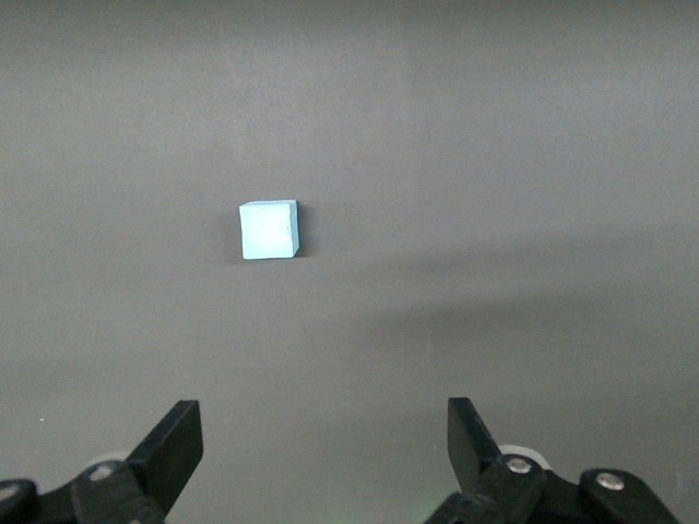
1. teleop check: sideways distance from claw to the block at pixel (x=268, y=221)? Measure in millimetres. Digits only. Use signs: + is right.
-87
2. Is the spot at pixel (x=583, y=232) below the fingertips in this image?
no
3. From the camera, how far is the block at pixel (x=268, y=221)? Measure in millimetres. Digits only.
485
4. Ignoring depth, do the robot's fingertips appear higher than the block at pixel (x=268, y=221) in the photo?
no
